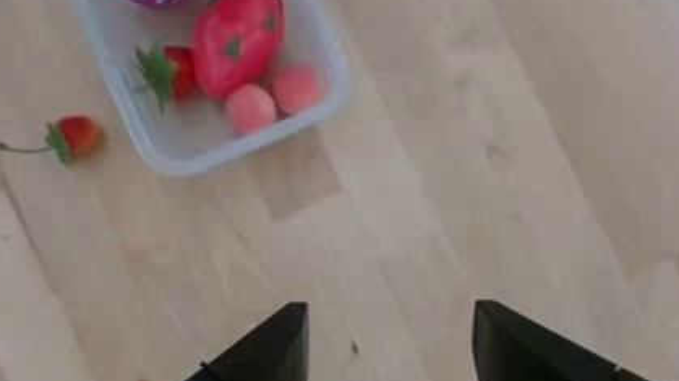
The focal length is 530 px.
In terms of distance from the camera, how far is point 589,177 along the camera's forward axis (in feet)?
1.108

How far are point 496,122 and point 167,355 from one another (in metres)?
0.254

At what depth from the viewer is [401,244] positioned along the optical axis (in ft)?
1.071

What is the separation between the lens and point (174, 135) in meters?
0.332

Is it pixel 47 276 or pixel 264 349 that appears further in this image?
pixel 47 276

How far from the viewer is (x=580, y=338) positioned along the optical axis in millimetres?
321

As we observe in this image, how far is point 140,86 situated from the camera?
0.335m

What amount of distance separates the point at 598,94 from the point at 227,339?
28.6cm

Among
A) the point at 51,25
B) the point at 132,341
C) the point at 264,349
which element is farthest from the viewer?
the point at 51,25

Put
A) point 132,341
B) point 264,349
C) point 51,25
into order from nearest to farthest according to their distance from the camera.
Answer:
point 264,349
point 132,341
point 51,25

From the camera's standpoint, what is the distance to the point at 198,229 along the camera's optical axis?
0.323 meters

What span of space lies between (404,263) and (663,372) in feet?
0.587

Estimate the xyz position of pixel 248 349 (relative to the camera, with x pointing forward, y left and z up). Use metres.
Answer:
(0.079, 0.014, -0.025)

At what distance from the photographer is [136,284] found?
317 mm

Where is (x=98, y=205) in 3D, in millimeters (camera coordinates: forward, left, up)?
(324, 150, -10)

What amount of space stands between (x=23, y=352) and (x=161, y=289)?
3.60 inches

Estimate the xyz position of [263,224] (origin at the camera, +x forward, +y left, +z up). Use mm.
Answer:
(325, 48, -22)

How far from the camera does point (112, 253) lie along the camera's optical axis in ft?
1.047

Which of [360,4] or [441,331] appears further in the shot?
[360,4]

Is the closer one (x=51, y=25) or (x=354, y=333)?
(x=354, y=333)

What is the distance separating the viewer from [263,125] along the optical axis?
12.15 inches

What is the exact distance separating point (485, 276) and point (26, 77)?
316mm
